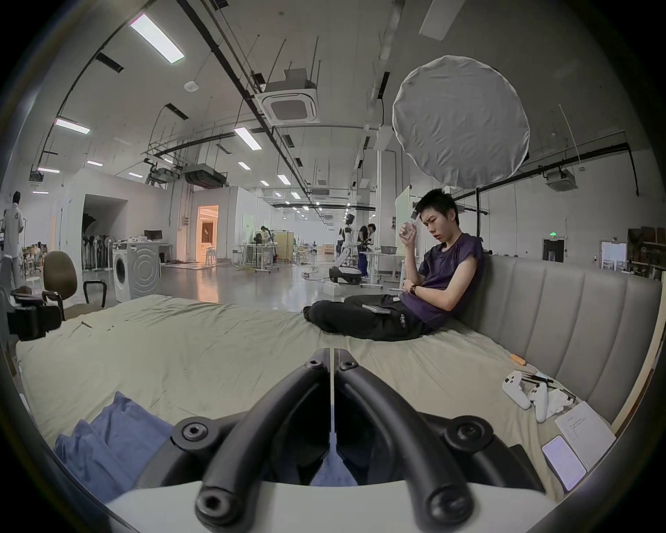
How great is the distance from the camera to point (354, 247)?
4310mm

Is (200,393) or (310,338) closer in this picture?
(200,393)

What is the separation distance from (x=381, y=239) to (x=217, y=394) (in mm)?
5775

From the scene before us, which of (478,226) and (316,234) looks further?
(316,234)

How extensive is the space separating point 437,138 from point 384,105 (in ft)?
12.942

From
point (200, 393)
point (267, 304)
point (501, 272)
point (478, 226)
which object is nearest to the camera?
point (200, 393)

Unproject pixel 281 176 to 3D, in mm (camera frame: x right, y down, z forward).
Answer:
(-1962, -3447, 6827)

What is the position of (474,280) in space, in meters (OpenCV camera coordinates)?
(0.599, 0.058, 0.701)

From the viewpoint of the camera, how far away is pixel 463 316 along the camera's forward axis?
0.830 metres

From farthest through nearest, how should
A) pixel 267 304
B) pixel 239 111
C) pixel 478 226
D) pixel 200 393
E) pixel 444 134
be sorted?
pixel 239 111 > pixel 267 304 > pixel 478 226 > pixel 444 134 > pixel 200 393

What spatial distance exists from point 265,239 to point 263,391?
21.420ft

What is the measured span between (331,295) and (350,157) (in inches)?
226.35

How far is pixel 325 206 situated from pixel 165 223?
6236 millimetres

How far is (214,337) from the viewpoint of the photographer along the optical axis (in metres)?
0.635

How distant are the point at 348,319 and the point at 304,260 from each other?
626.9 cm

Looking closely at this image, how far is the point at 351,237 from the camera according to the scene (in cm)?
422.0

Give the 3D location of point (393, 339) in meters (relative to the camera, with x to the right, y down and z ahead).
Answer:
(0.239, 0.286, 0.723)

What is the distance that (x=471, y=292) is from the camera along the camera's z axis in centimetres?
72.3

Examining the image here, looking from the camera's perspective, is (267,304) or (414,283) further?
(267,304)

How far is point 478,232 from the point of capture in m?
1.197

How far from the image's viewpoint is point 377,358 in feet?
1.949

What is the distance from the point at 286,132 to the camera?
5.725 meters

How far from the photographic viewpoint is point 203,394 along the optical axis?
0.336 metres
